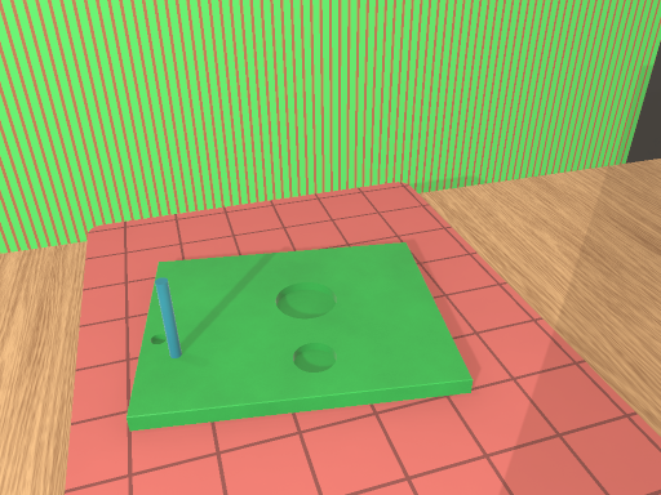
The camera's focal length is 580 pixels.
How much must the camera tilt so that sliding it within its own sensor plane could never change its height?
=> 58°.
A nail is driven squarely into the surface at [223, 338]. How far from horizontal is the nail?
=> 90°.
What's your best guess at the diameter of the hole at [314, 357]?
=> 3 centimetres.
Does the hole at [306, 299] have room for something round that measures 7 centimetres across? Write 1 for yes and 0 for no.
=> 0
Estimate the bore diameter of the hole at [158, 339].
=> 1 centimetre.
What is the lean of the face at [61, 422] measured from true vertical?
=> 90°.
